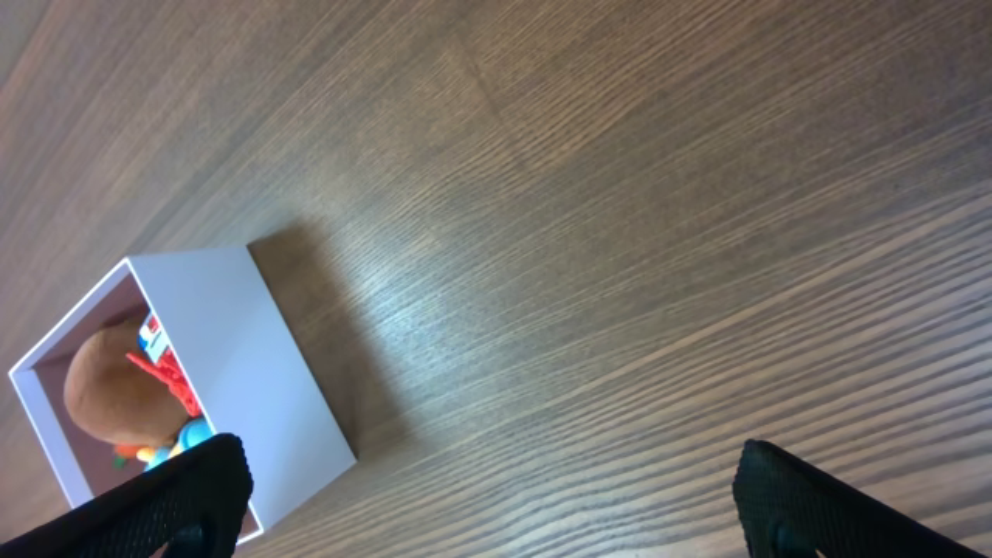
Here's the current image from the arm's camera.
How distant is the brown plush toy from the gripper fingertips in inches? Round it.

15 inches

